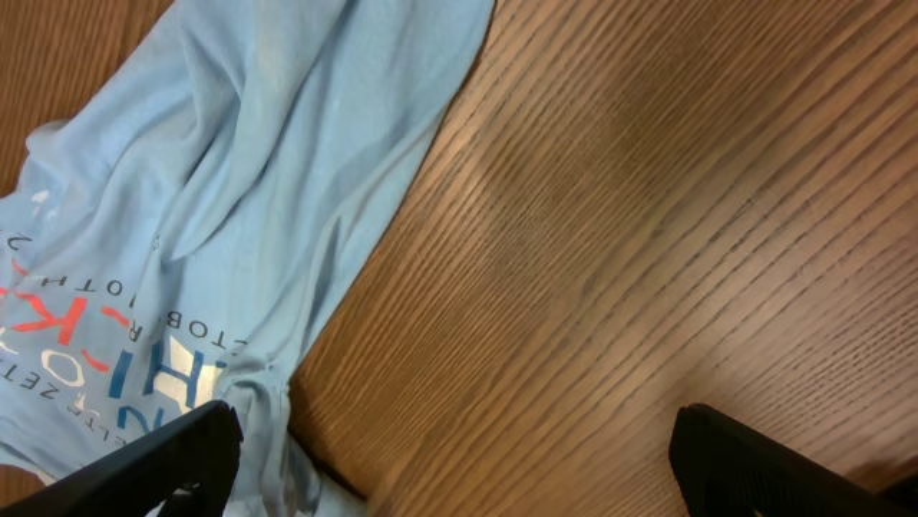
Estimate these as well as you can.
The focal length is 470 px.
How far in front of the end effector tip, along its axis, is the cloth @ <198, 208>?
Around 0.191 metres.
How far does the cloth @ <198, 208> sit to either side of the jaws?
Left by 0.155 metres.
